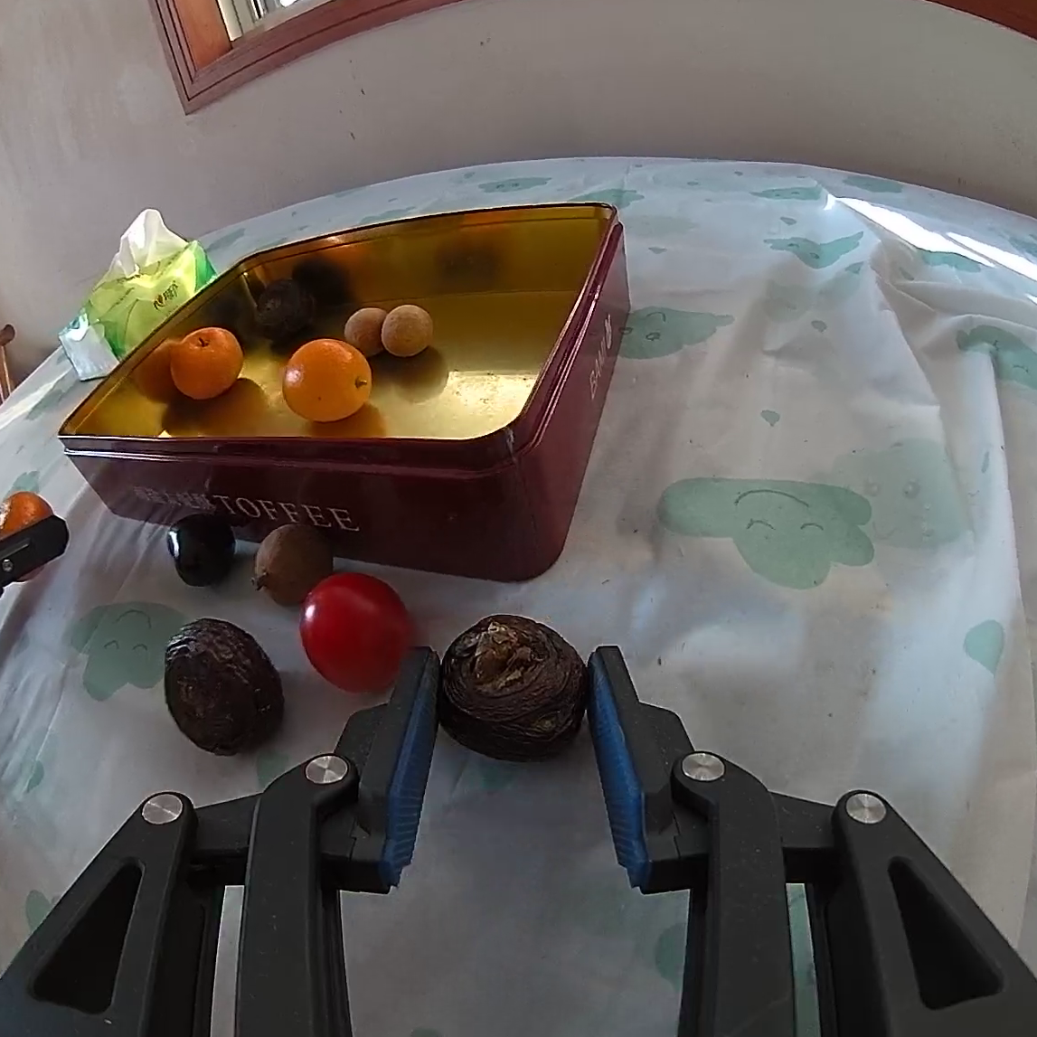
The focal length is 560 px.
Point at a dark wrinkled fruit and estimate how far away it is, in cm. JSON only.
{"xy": [513, 683], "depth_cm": 11.1}
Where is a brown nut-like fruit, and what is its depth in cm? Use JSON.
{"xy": [292, 561], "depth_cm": 15.4}
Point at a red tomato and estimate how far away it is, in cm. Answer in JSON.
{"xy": [353, 618], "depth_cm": 13.0}
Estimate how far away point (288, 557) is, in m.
0.154
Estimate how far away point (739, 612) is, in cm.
13.6
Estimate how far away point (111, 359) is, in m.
0.348
